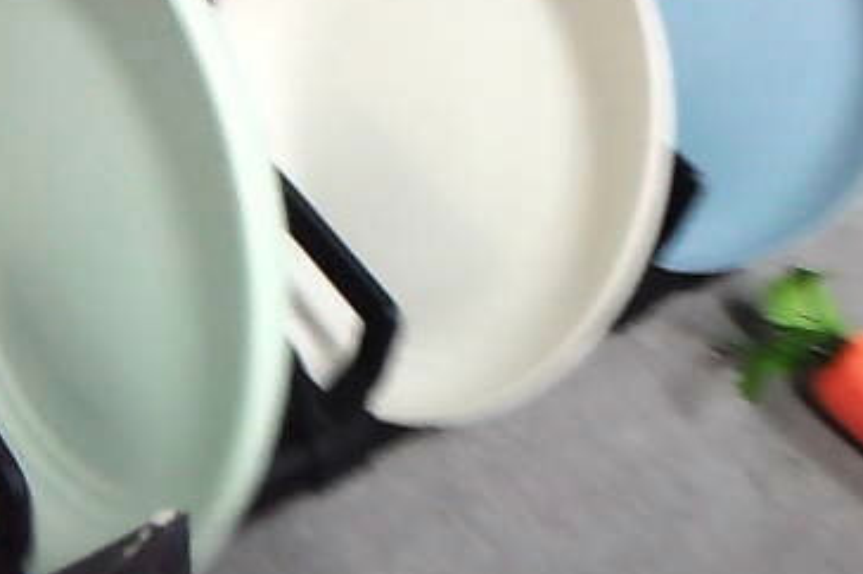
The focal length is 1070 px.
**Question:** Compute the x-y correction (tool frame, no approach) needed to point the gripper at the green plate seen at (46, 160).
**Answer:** Left 150 mm / up 6 mm.

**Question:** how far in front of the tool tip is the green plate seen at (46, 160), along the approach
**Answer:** Around 200 mm.

